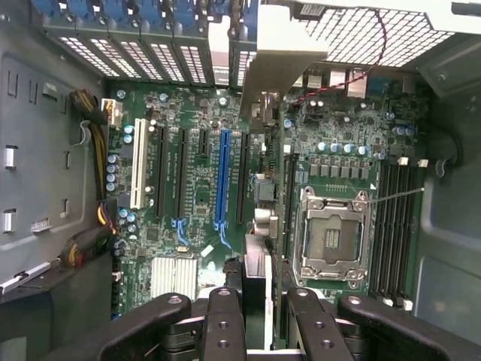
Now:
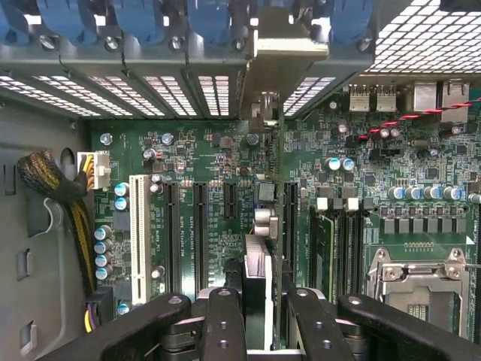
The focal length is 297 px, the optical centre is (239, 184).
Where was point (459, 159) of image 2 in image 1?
[368, 127]
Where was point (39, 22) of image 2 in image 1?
[98, 10]
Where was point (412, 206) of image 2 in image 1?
[333, 158]
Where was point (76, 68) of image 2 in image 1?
[115, 35]
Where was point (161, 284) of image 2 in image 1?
[151, 200]
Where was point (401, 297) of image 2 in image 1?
[320, 222]
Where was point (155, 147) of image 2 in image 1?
[155, 102]
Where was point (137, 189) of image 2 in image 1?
[140, 129]
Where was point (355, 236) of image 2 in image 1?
[290, 176]
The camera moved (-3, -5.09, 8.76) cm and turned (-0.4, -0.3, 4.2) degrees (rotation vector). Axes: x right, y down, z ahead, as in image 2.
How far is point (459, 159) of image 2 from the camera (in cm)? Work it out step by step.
Same point in image 1: (368, 127)
Lens distortion: small
Corrected for the turn = (368, 127) rotated by (0.4, 0.3, -4.2) degrees = (365, 115)
Shift in x = 365 − 459 = -94 px
Pixels from centre = 365 − 239 = 126 px
Depth = (focal length × move right − pixels from centre × move ahead) ÷ shift = (297 × (-3) − 126 × 8.76) ÷ (-94) = (-891 − 1103.76) ÷ (-94) = -1994.76 ÷ (-94) = 21.2 cm
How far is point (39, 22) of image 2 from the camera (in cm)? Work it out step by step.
Same point in image 1: (98, 10)
Lens distortion: small
Corrected for the turn = (98, 10) rotated by (0.4, 0.3, -4.2) degrees = (87, 18)
Shift in x = 87 − 39 = 48 px
Pixels from centre = 87 − 239 = -152 px
Depth = (focal length × move right − pixels from centre × move ahead) ÷ shift = (297 × (-3) − (-152) × 8.76) ÷ 48 = (-891 − (-1331.52)) ÷ 48 = 440.52 ÷ 48 = 9.2 cm
